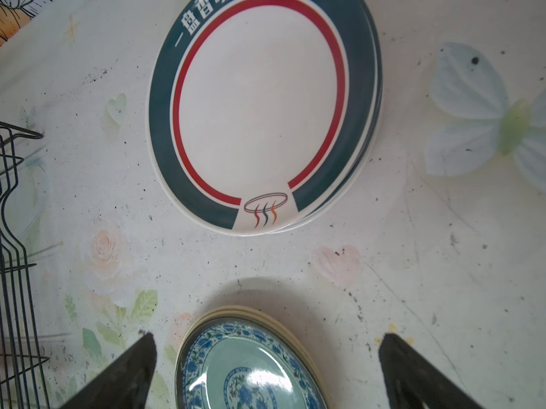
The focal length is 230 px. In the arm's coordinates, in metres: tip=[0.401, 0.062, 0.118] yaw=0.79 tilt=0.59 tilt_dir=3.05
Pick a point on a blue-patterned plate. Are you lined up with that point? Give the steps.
Blue-patterned plate: at (239, 369)
Spot straight below the gripper: (315, 277)
Gap right in the picture: about -0.065 m
Gap up in the picture: about -0.080 m
Picture right, in the arm's axes = (cos(yaw), sin(yaw)) = (cos(0.79), sin(0.79)) = (0.704, 0.710)
Picture up, in the arm's axes = (-sin(yaw), cos(yaw)) = (-0.710, 0.704)
Move = gap right * picture right + gap up * picture up = -0.065 * (0.704, 0.710) + (-0.080) * (-0.710, 0.704) = (0.011, -0.102) m
Goal = tip + move = (0.401, 0.062) + (0.011, -0.102) = (0.412, -0.040) m
Length of the move = sqrt(0.011^2 + (-0.102)^2) = 0.103 m
Lined up (within 0.02 m)? 0.103 >= 0.02, so no
